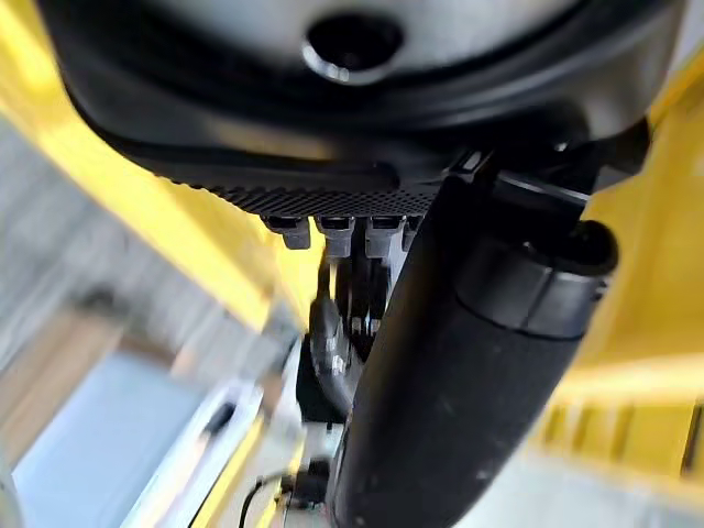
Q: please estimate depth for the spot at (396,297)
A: approx. 65 mm
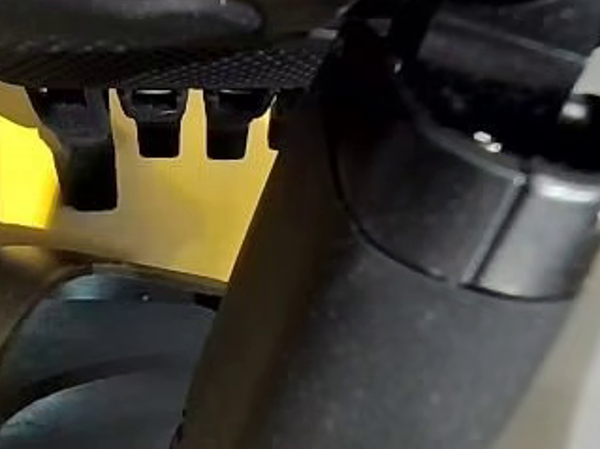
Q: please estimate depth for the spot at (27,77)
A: approx. 74 mm
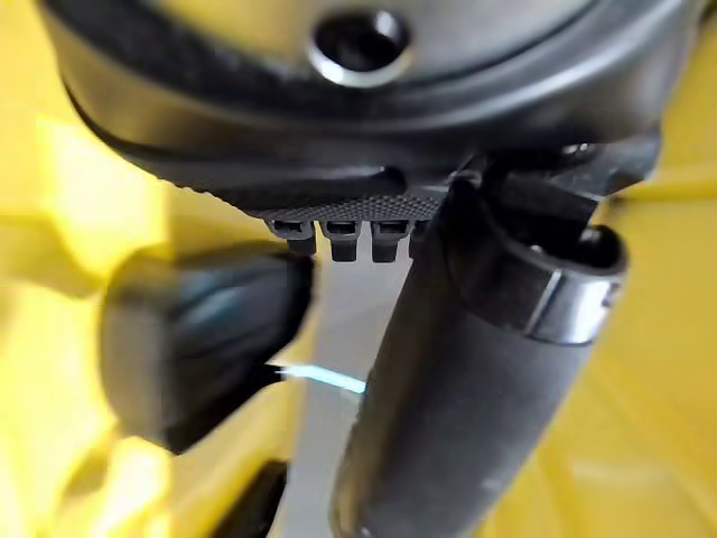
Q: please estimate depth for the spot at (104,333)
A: approx. 191 mm
